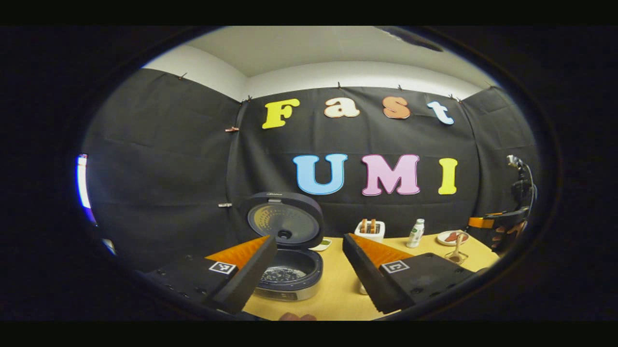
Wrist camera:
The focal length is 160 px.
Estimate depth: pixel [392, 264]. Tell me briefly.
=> It's about 7.1 centimeters away.
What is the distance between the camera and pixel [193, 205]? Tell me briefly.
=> Roughly 80.6 centimeters from the viewpoint.
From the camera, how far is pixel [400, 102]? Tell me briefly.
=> The depth is 85.1 centimeters.
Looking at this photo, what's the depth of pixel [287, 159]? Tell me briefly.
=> The camera is 100.2 centimeters from pixel [287, 159].
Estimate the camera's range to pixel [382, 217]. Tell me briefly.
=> Looks like 82.4 centimeters.
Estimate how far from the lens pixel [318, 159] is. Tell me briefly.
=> The camera is 96.6 centimeters from pixel [318, 159].
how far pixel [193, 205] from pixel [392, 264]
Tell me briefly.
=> 112.4 centimeters or so.
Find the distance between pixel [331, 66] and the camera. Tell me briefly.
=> Depth: 106.7 centimeters.
